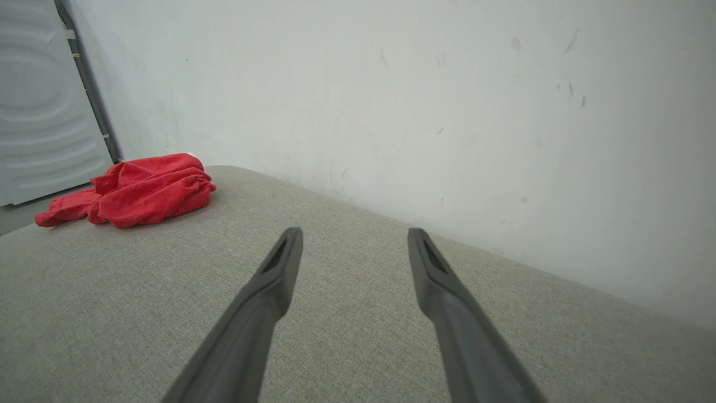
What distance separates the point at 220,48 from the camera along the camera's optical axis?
677 millimetres

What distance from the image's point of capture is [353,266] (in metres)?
0.32

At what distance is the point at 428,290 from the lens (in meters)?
0.08

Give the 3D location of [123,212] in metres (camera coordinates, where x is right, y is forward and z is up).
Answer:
(-0.307, 0.359, -0.017)

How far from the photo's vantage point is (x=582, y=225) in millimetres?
387

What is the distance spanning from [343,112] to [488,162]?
0.29m

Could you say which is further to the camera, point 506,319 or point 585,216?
point 585,216

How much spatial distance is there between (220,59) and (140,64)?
481 mm

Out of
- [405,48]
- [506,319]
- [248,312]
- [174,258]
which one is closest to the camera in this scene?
[248,312]

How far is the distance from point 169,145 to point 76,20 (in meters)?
0.75

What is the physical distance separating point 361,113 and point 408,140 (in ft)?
0.35

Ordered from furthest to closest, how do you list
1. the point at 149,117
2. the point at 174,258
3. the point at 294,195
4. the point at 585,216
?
1. the point at 149,117
2. the point at 294,195
3. the point at 585,216
4. the point at 174,258

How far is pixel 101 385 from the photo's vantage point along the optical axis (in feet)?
0.65

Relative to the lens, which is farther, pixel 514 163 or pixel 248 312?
pixel 514 163

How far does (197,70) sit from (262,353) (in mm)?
906

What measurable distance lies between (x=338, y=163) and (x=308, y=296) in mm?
384

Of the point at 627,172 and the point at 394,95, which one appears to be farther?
the point at 394,95

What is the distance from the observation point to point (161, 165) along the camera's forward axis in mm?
452

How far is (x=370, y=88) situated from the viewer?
1.629 ft

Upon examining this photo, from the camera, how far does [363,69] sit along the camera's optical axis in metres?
0.49

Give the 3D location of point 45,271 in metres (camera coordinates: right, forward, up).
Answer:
(-0.358, 0.301, -0.083)

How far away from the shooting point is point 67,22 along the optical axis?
110.3 cm

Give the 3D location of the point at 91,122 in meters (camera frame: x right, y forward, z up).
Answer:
(-1.237, 1.249, 0.364)
